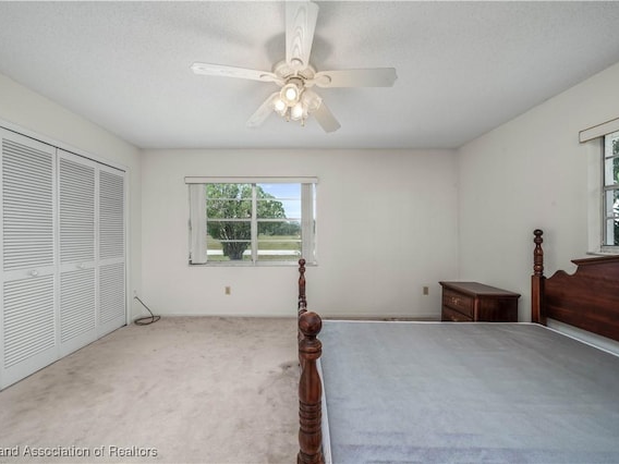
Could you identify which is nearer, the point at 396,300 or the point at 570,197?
the point at 570,197

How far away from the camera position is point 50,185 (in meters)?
2.35

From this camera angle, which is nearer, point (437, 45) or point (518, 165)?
point (437, 45)

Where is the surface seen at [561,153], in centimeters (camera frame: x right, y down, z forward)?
(200, -63, 213)

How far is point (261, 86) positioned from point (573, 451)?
97.9 inches

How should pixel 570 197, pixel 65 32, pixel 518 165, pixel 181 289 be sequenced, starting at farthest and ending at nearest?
pixel 181 289, pixel 518 165, pixel 570 197, pixel 65 32

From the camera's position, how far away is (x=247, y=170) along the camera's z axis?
362 centimetres

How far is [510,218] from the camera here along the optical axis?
8.77 ft

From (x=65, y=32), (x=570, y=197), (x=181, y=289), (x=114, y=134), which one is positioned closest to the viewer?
(x=65, y=32)

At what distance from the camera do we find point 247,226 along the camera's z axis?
374 cm

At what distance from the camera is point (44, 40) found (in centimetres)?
156

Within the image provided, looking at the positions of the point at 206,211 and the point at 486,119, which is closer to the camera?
the point at 486,119

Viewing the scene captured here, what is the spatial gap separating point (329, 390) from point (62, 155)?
3.06 meters

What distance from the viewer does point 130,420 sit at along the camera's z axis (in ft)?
5.39

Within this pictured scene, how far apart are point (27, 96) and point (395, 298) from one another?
4.24 m

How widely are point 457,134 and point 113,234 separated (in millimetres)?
4165

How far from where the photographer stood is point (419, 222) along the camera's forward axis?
364 centimetres

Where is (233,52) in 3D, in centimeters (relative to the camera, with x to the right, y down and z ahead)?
(-47, -111, 165)

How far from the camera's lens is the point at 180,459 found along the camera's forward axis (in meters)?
1.39

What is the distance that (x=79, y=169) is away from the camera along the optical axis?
8.67ft

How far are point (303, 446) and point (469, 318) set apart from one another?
2274 millimetres

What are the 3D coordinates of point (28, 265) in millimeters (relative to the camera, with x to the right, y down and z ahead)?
(-2274, 270, 2144)

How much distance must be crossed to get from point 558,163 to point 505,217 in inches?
27.9
